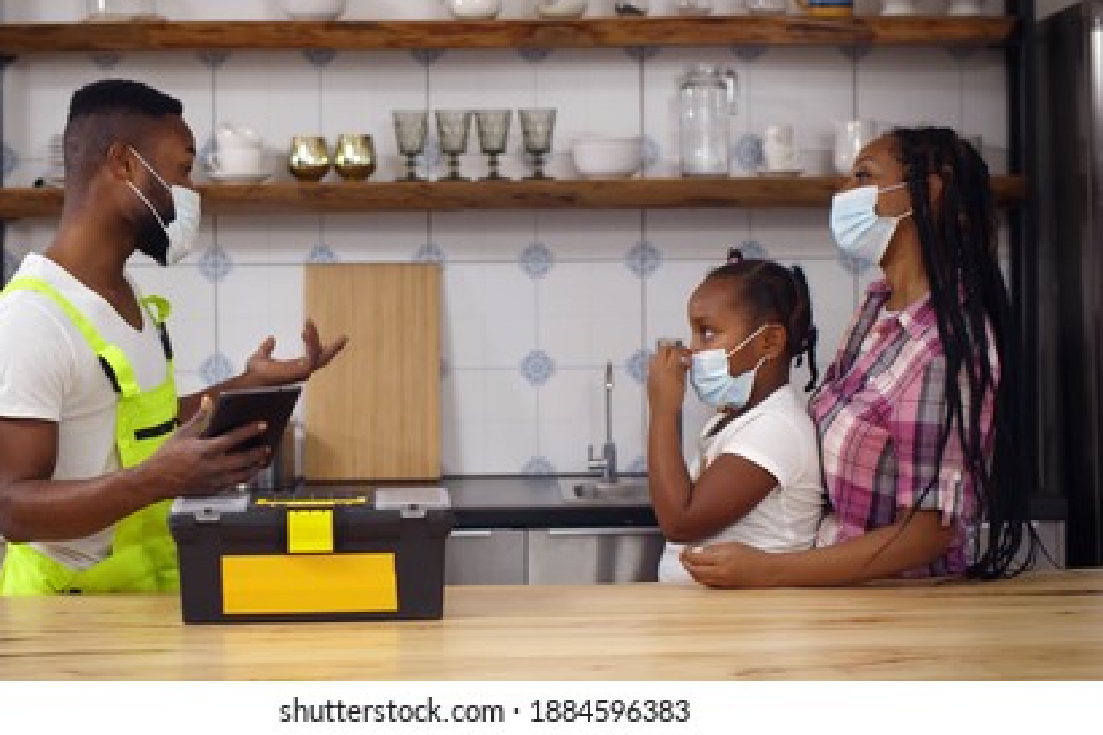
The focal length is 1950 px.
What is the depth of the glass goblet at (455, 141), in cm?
454.7
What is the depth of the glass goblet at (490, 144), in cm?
453.1
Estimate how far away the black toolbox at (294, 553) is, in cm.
260.2
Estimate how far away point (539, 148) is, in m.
4.531
